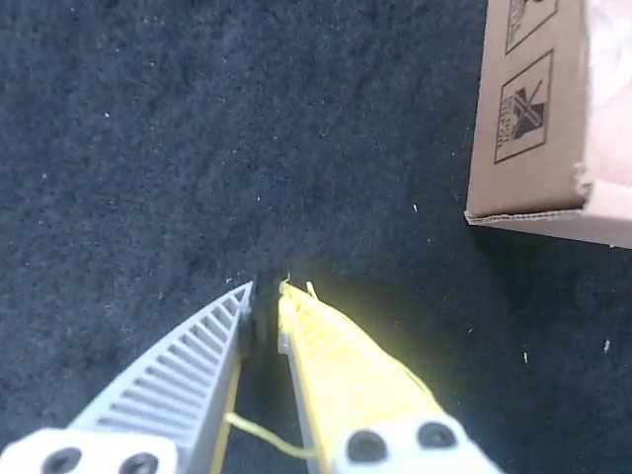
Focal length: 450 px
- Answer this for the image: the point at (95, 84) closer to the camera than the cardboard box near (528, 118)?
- no
